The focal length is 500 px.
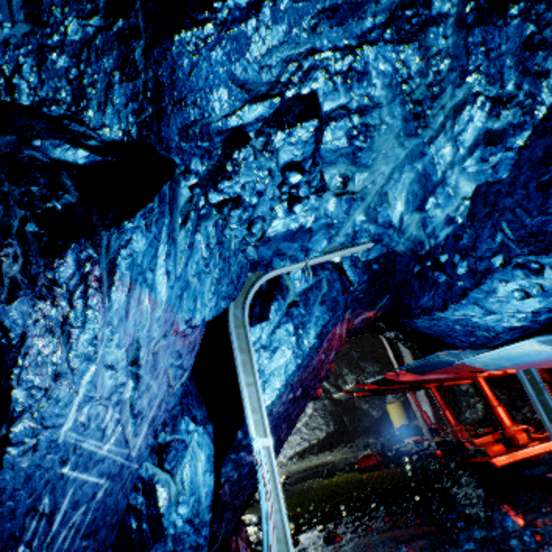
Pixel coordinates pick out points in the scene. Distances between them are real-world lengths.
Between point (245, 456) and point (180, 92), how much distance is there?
4.06 metres

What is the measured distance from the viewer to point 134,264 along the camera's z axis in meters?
3.28

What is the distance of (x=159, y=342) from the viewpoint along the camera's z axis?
13.1 feet

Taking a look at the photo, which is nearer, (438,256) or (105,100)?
(105,100)

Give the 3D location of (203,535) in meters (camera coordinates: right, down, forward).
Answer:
(-0.70, 2.48, 4.54)

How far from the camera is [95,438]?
337 cm

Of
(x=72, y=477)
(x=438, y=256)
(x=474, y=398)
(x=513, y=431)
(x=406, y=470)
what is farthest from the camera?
(x=474, y=398)

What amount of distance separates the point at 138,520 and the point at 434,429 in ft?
40.5

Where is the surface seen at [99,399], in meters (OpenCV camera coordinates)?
(-1.23, 0.86, 3.31)

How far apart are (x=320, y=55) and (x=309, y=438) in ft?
61.5

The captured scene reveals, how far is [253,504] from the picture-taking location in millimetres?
14387

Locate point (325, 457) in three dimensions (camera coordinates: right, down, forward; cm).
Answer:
(182, 700, 1885)

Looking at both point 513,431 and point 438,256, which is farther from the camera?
point 513,431

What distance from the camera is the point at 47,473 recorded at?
2.89 metres

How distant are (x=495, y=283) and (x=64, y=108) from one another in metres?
3.70

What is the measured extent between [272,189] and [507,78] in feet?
6.10

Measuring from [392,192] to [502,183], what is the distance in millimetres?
1003

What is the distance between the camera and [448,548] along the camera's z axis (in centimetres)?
625

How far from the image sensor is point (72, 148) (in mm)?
2947

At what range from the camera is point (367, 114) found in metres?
4.06

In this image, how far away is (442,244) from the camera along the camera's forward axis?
5.07 m

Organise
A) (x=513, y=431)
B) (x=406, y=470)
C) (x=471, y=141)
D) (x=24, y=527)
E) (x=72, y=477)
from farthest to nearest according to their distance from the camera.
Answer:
1. (x=406, y=470)
2. (x=513, y=431)
3. (x=471, y=141)
4. (x=72, y=477)
5. (x=24, y=527)

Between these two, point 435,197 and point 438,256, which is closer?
point 435,197
